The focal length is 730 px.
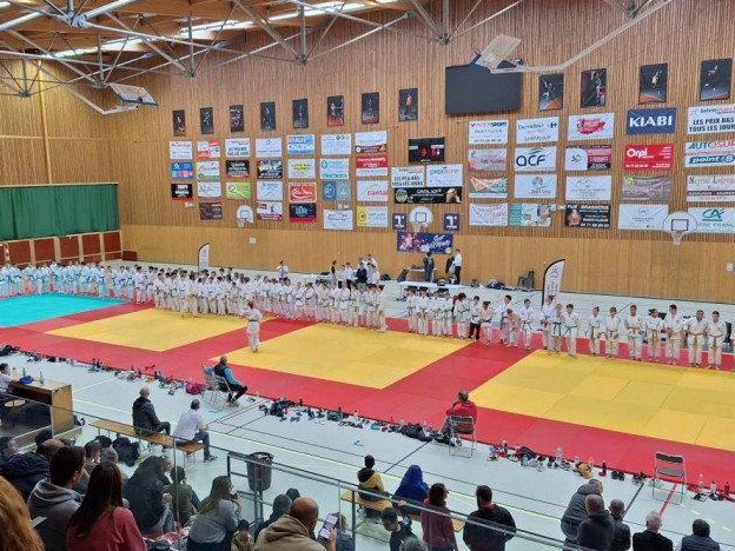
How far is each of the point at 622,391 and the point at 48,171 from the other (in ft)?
96.2

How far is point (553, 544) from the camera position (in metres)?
5.60

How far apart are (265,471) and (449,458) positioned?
19.1 ft

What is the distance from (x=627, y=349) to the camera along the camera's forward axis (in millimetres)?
19052

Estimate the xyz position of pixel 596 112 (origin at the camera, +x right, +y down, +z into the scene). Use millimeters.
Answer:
(7631, -5452, 25126)

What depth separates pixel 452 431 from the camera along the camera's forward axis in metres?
12.2

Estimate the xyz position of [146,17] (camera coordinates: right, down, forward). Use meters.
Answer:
(-8.15, -9.53, 26.66)

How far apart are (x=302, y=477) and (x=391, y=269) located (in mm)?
23590

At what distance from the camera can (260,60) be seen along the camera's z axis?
105ft

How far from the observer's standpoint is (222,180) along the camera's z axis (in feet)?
111

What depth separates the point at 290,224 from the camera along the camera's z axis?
32130mm

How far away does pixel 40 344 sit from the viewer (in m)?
19.7

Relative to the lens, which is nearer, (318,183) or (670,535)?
(670,535)

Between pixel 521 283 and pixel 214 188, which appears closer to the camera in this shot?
pixel 521 283

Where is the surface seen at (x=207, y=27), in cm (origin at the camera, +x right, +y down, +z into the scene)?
(-650, -1008, 2956)

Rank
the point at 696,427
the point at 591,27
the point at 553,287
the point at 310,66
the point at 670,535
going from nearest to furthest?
1. the point at 670,535
2. the point at 696,427
3. the point at 553,287
4. the point at 591,27
5. the point at 310,66

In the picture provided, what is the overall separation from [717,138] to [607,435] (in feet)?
46.4

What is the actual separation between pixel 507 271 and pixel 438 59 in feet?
27.5

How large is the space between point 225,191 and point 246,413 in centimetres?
2137

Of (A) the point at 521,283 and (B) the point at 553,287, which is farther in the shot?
(A) the point at 521,283

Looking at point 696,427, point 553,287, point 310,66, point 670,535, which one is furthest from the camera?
point 310,66

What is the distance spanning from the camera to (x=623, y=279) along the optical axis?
1003 inches

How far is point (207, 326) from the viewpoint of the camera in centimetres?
2224
